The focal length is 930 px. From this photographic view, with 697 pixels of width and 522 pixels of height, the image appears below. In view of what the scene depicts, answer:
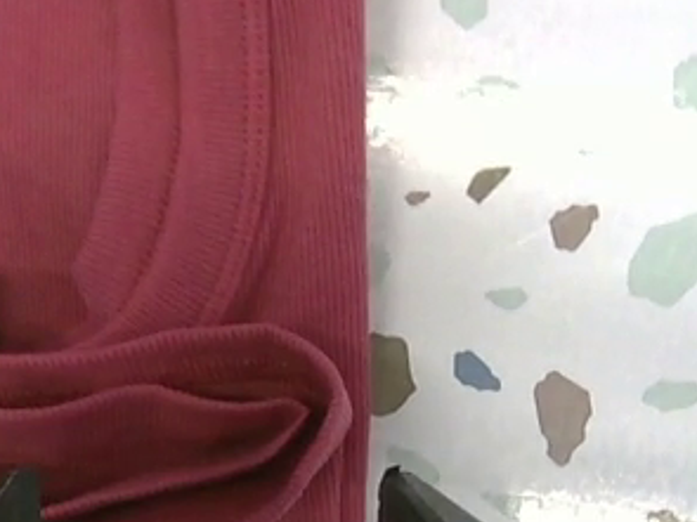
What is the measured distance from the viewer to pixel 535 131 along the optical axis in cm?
21.1

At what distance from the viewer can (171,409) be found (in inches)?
7.29

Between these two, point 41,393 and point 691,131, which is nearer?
point 41,393

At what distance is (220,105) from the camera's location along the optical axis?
0.197 meters

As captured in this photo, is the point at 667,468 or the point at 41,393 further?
the point at 667,468

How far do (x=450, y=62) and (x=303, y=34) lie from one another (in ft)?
0.110

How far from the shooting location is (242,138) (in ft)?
0.647

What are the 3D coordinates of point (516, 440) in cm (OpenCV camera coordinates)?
(3.8, 4.1, 21.4)

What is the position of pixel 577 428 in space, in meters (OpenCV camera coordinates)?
(0.051, 0.038, 0.214)

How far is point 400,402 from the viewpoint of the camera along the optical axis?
215mm

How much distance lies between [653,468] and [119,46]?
5.89 inches

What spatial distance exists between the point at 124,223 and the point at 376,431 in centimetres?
7.5

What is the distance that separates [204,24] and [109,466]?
0.307ft

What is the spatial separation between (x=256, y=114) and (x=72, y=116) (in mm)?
44

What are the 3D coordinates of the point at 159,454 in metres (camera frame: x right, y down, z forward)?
(-0.039, 0.040, 0.189)

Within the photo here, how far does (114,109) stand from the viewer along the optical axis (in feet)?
0.658

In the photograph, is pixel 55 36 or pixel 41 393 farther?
pixel 55 36

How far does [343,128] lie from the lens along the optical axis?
197mm

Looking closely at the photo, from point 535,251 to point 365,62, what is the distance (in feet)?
0.182

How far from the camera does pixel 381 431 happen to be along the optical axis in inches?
8.48

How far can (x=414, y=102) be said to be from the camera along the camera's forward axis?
0.211 m
